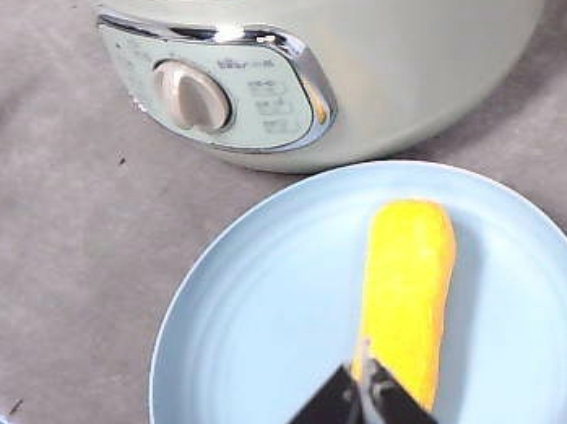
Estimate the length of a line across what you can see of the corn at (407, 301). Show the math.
Physical size ~ 3.7 cm
Edge pixels: (363, 295), (445, 307)
Size in the image = sqrt((445 - 363)**2 + (307 - 295)**2) = 83 px
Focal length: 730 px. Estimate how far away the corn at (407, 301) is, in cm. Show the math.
Distance = focal length * physical size / size in the image = 730 * 3.7 / 83 = 32.5 cm
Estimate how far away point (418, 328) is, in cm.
31.6
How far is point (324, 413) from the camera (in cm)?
10.7
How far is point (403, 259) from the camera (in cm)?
33.0
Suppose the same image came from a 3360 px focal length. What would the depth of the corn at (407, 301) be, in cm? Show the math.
Distance = focal length * physical size / size in the image = 3360 * 3.7 / 83 = 149.8 cm
